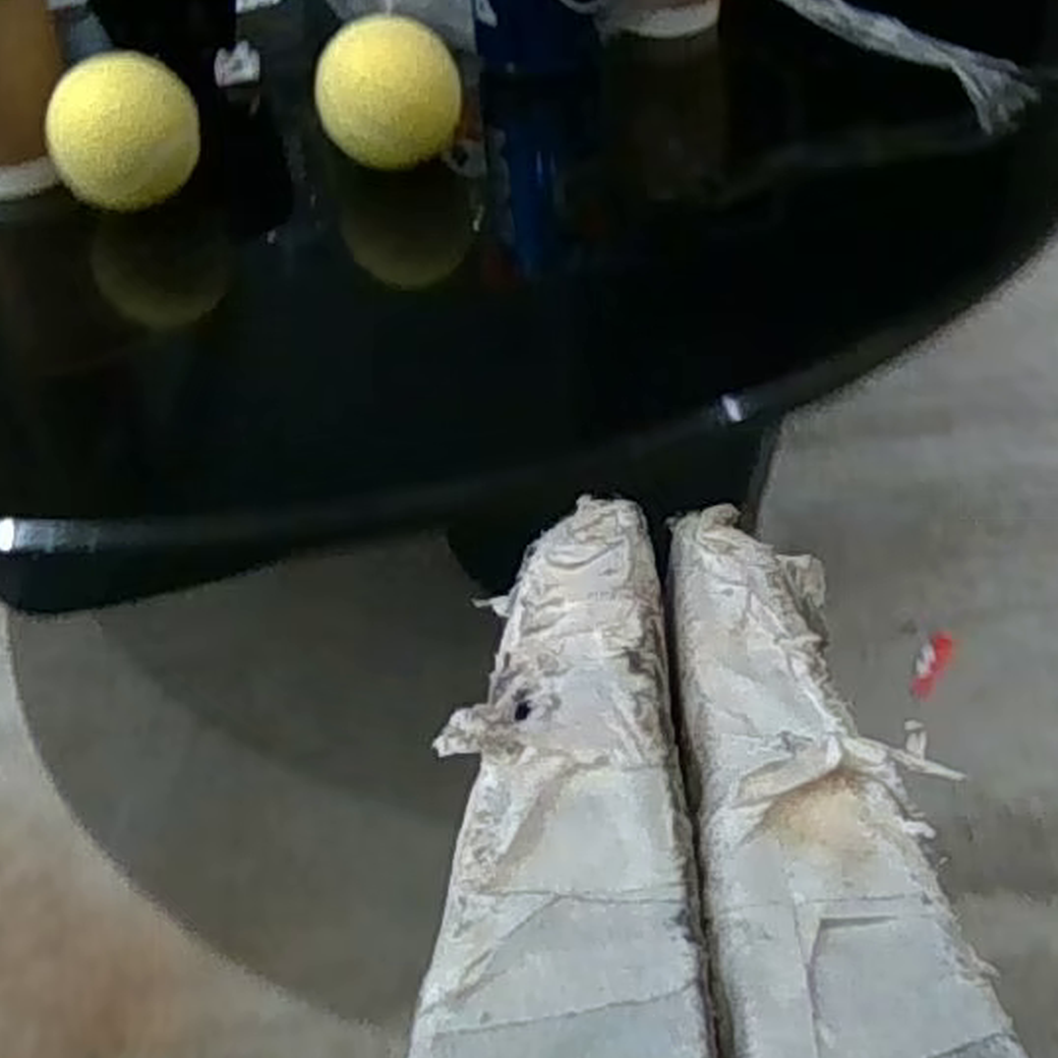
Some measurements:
Looking at the picture, what's the actual width of the fuzzy yellow-green tennis ball at [390, 95]? Maybe 2.6 inches.
How much distance separates the camera from the fuzzy yellow-green tennis ball at [390, 95]? The fuzzy yellow-green tennis ball at [390, 95] sits about 22.1 inches away.
